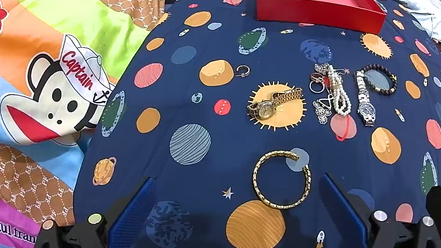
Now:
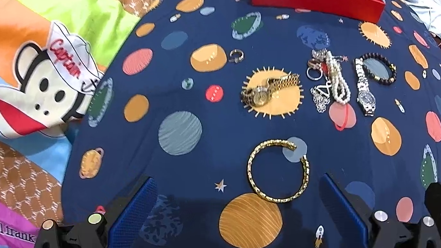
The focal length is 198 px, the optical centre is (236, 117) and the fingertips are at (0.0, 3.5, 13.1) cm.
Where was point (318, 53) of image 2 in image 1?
[320, 67]
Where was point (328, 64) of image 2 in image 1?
[330, 77]
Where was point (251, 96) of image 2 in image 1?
[257, 110]
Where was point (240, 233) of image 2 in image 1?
[246, 237]
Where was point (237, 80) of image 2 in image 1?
[243, 94]
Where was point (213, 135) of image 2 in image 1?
[221, 146]
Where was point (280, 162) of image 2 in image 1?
[283, 171]
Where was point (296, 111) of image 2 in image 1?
[299, 123]
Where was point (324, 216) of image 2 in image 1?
[324, 218]
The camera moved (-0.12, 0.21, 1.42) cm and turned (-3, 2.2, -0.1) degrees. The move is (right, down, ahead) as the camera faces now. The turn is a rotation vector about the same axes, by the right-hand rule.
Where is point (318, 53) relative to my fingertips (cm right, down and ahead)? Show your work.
Match in image 1: (320, 67)
Lens distortion: too large to triangulate
Estimated depth ≈ 23.3 cm
Right of the camera ≈ 10.6 cm
Down from the camera ≈ -8.4 cm
From the fingertips = (right, down, depth) − fingertips = (10.6, -8.4, 23.3) − (0.0, 3.5, 13.1) = (10.6, -11.9, 10.2) cm
Between the fingers? no
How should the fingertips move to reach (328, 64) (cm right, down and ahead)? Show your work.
Match in image 1: (330, 77)
Lens distortion: too large to triangulate
Estimated depth ≈ 21.9 cm
Right of the camera ≈ 11.4 cm
Down from the camera ≈ -6.6 cm
From the fingertips = (right, down, depth) − fingertips = (11.4, -6.6, 21.9) − (0.0, 3.5, 13.1) = (11.4, -10.1, 8.8) cm
Between the fingers? no
